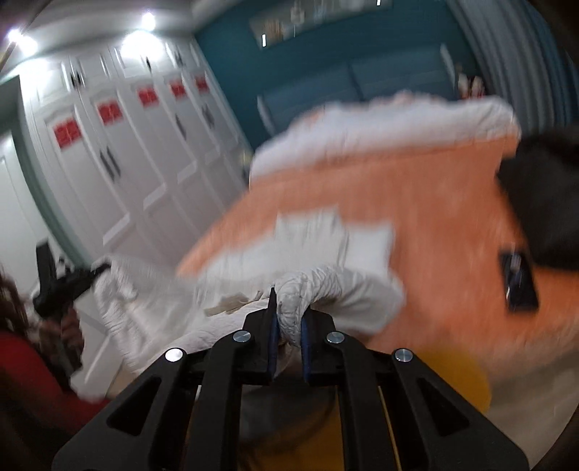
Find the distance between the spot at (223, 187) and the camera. Roughly 2.05 m.
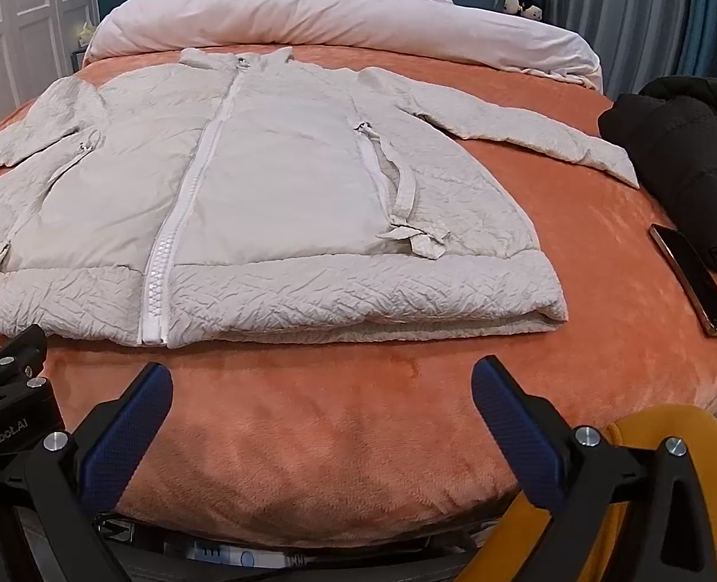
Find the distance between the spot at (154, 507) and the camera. Roughly 0.17 m.
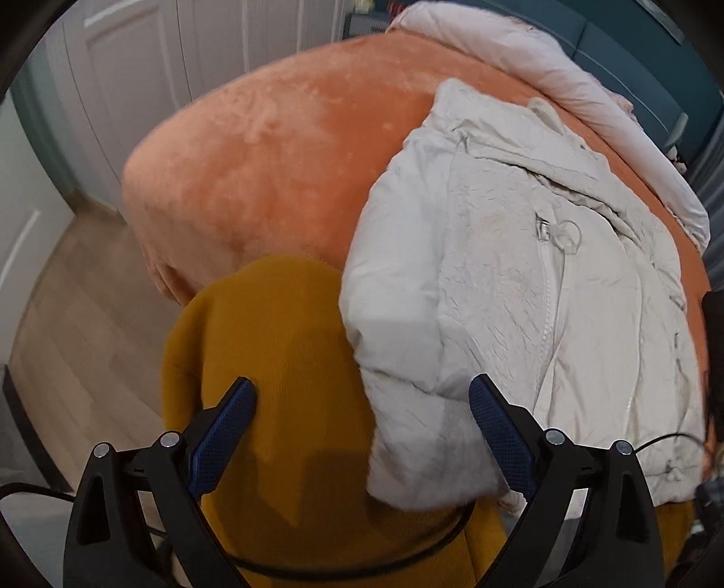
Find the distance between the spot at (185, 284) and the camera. Roughly 0.31 m.
